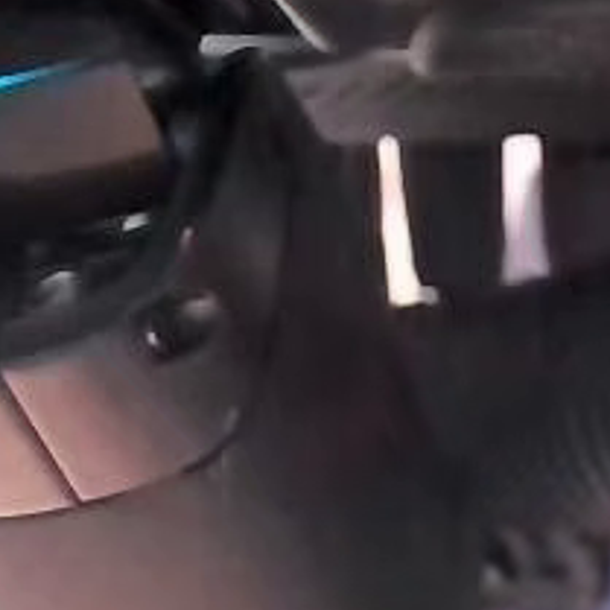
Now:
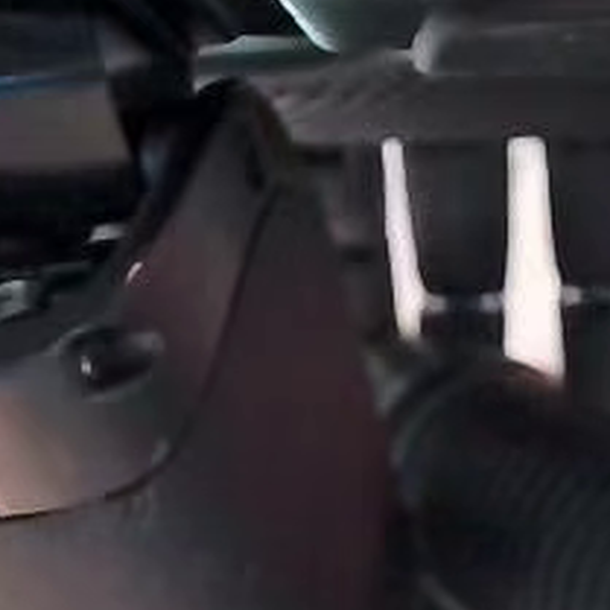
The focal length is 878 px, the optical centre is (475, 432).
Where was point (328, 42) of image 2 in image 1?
on the gripper
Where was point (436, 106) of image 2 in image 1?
on the gripper
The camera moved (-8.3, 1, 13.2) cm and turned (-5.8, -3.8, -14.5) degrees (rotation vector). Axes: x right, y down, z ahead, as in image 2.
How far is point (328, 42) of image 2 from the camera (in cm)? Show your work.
Match in image 1: it moves with the camera, so can't triangulate
Depth by eye ≈ 6.4 cm
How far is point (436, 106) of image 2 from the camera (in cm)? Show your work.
Match in image 1: it moves with the camera, so can't triangulate
Depth by eye ≈ 8.8 cm
